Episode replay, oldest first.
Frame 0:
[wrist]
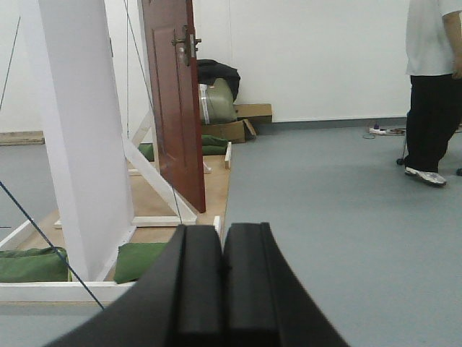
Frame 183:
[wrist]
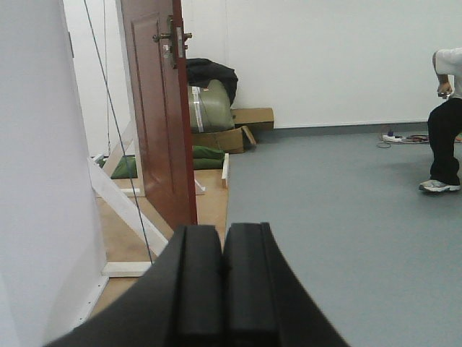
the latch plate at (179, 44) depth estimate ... 5 ft.
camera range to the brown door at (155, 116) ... 6 ft.
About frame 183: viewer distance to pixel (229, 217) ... 7 ft.
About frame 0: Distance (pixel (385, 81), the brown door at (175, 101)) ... 10 ft.
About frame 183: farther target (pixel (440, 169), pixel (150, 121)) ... Pixel (440, 169).
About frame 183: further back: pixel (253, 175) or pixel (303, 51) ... Pixel (303, 51).
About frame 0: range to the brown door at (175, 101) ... 8 ft.
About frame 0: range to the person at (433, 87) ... 8 ft.
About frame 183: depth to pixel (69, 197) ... 4 ft.
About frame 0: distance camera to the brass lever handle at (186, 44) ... 7 ft.
